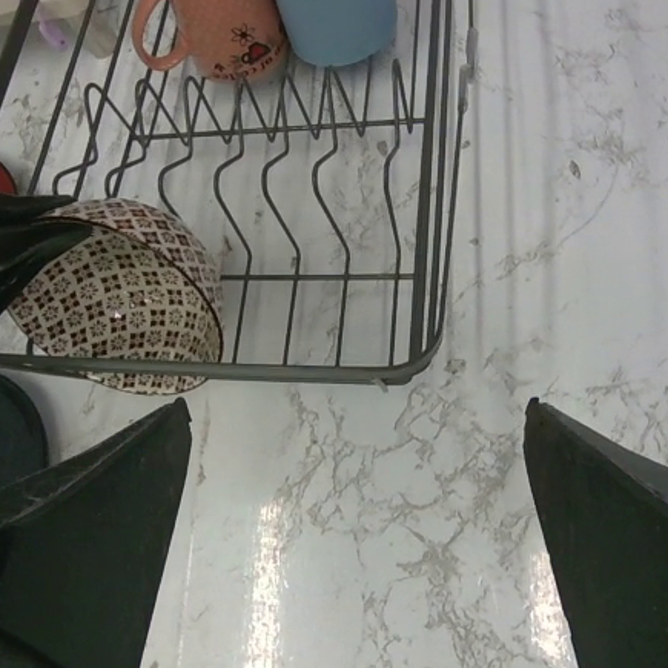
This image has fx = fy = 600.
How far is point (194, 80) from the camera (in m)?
0.45
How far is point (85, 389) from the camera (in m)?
0.41
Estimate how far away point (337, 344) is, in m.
0.38
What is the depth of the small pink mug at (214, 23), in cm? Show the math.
True span ≈ 9.7 cm
Edge pixels: (132, 23), (281, 23)
Apparent span = 281 - 132 = 149 px
Distance = focal length × true span / apparent span = 600 × 9.7 / 149 = 39.1 cm
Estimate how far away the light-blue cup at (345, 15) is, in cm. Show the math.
True span ≈ 8.0 cm
Edge pixels: (281, 15), (396, 15)
Apparent span = 396 - 281 = 115 px
Distance = focal length × true span / apparent span = 600 × 8.0 / 115 = 41.7 cm
